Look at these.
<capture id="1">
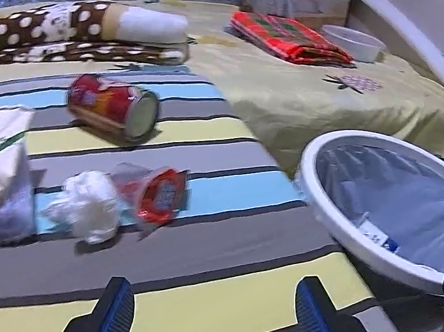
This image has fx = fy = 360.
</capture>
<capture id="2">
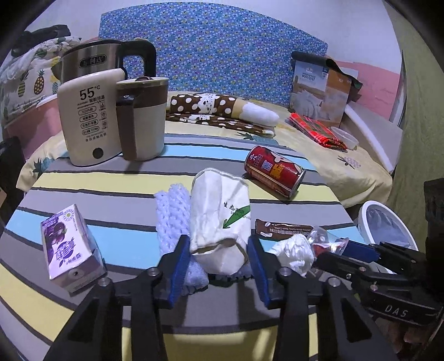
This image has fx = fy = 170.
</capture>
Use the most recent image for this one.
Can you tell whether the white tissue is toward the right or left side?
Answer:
right
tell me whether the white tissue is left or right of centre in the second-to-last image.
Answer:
left
